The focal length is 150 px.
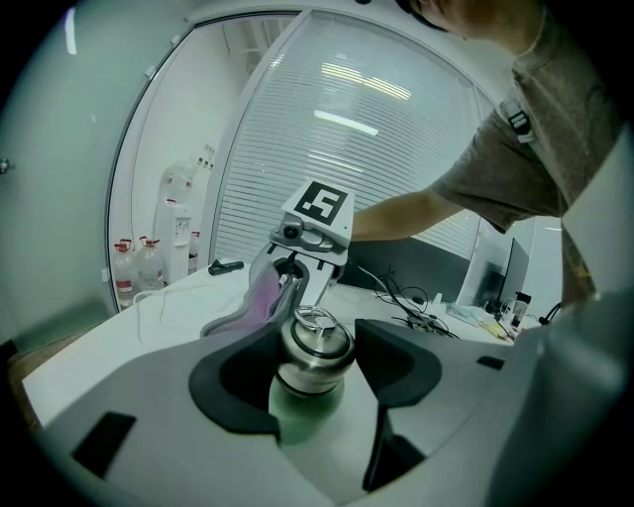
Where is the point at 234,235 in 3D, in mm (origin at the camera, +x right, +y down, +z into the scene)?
(-319, -65, 536)

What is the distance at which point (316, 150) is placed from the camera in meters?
0.494

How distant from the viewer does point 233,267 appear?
43.6 cm

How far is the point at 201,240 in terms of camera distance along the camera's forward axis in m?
0.503

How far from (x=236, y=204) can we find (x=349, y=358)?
59.8 centimetres

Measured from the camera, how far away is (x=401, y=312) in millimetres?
453

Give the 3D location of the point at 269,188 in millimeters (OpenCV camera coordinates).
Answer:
(-171, -233, 512)

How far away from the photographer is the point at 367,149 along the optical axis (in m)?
0.503

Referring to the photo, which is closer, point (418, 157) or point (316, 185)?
point (316, 185)

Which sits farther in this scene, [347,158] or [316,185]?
[347,158]

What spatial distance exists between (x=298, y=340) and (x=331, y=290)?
1.367ft

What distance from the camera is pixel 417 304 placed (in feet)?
1.792

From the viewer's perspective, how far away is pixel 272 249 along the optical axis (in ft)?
0.610

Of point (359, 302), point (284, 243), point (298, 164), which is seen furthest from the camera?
point (298, 164)

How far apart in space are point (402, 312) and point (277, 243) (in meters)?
0.491

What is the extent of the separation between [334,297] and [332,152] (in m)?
0.518

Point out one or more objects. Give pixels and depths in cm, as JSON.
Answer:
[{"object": "steel cap", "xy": [315, 341], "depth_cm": 8.1}]

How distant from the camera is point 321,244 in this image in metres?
0.179
